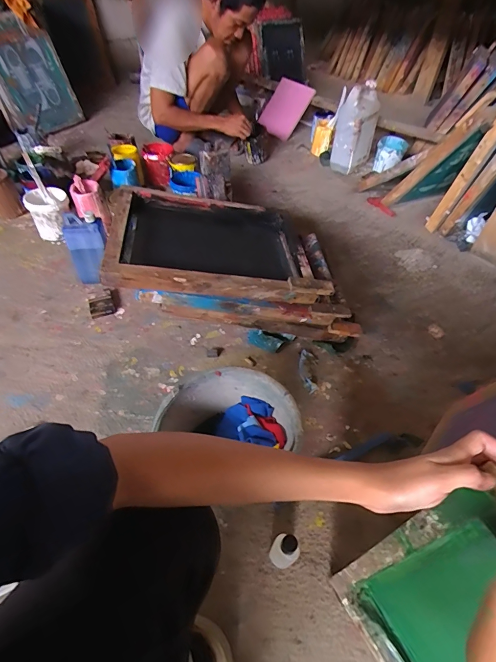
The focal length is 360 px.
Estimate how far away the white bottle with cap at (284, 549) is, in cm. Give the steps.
Edge pixels: (283, 533), (283, 569)
Actual span ≈ 5.8 cm
Apparent span = 569 − 533 = 36 px
Distance from the camera = focal length × actual span / apparent span = 360 × 5.8 / 36 = 58.0 cm
